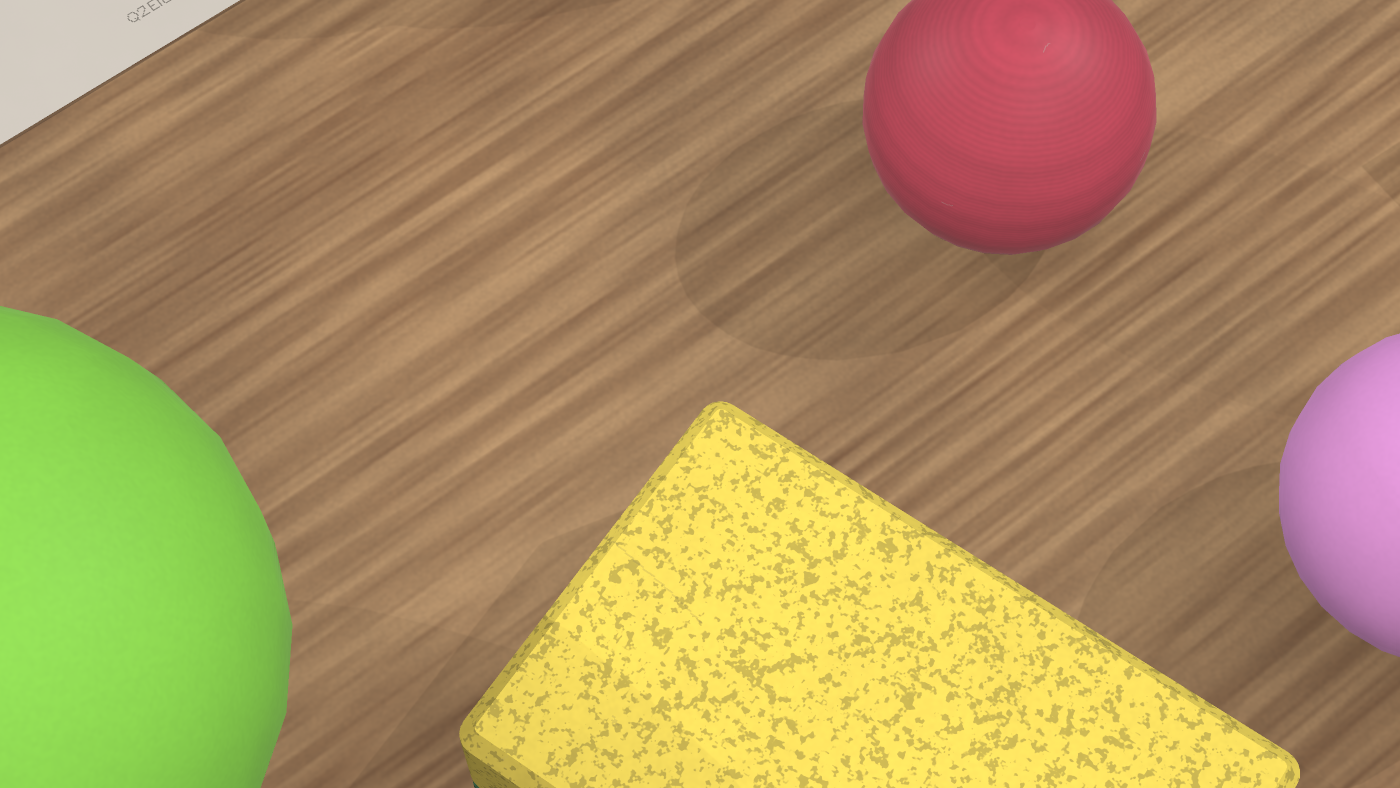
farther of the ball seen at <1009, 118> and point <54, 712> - the ball seen at <1009, 118>
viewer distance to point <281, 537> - 30.7 cm
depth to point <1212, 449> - 31.3 cm
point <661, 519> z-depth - 28.1 cm
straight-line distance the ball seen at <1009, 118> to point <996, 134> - 0.3 cm
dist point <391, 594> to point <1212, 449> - 11.3 cm
